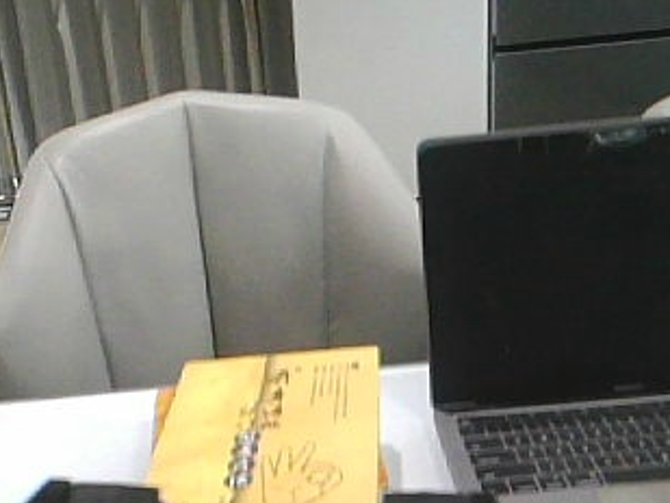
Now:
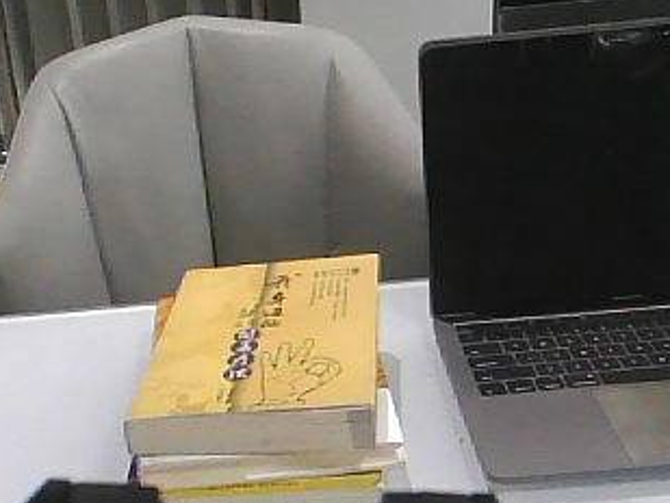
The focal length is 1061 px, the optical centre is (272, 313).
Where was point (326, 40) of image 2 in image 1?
[323, 115]
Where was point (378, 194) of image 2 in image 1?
[376, 273]
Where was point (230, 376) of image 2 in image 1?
[231, 483]
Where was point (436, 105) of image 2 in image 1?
[435, 199]
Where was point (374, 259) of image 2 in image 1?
[373, 352]
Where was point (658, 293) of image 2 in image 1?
[658, 383]
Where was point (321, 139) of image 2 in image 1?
[319, 218]
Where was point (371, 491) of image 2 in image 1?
out of view
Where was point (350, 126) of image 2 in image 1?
[348, 201]
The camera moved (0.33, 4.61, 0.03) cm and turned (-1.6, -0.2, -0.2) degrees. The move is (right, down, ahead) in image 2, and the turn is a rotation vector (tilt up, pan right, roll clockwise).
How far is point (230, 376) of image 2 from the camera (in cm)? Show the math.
In image 1: (231, 483)
Lens distortion: small
With the camera's turn undone = (231, 483) rotated by (1.6, 0.2, 0.2) degrees = (234, 453)
Disparity in y = 453 - 376 = 77 px
Pixels from centre = 453 - 313 = 140 px
Depth = (focal length · move down - pixels from centre · move ahead) / disparity = (1061 · 4.61 - 140 · 0.03) / 77 = (4891.21 - 4.2) / 77 = 4887.01 / 77 = 63.5 cm
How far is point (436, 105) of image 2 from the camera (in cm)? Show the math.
In image 1: (435, 199)
Lens distortion: small
With the camera's turn undone = (435, 199) rotated by (1.6, 0.2, 0.2) degrees = (440, 169)
Disparity in y = 169 - 105 = 64 px
Pixels from centre = 169 - 313 = -144 px
Depth = (focal length · move down - pixels from centre · move ahead) / disparity = (1061 · 4.61 - (-144) · 0.03) / 64 = (4891.21 - (-4.32)) / 64 = 4895.53 / 64 = 76.5 cm
